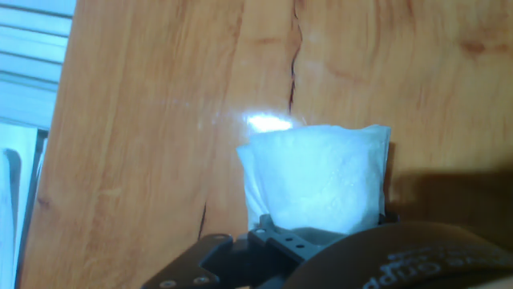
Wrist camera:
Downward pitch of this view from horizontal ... 79 degrees
